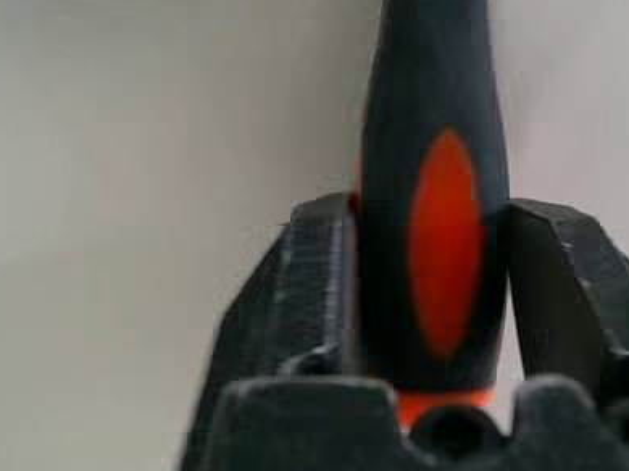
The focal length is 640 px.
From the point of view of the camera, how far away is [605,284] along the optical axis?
69 mm

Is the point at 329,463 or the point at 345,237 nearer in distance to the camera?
the point at 329,463

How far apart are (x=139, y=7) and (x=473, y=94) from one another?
0.196 feet

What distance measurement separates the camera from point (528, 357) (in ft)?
0.294

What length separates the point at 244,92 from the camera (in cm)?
11.0

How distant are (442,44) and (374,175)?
22mm

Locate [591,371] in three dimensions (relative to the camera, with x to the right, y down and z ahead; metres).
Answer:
(0.030, 0.015, 0.066)

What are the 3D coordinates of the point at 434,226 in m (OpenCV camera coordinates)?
(0.017, -0.001, 0.088)

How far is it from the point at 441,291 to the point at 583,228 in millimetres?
21

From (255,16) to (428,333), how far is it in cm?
6.2

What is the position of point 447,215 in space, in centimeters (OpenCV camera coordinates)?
(1.9, -0.3, 8.8)

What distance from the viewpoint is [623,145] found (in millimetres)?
115

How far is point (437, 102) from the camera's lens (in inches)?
3.55

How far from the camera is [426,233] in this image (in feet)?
0.289

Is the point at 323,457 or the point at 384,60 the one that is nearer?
the point at 323,457

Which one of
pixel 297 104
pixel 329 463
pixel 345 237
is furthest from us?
pixel 297 104

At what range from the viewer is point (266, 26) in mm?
111

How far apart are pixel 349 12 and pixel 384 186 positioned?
39 mm

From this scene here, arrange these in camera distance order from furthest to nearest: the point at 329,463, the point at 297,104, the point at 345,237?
the point at 297,104 → the point at 345,237 → the point at 329,463

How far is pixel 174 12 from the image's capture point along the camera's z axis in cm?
11.1

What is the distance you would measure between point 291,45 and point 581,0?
0.184 ft

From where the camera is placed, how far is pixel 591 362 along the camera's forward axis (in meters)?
0.066

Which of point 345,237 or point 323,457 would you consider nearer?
point 323,457
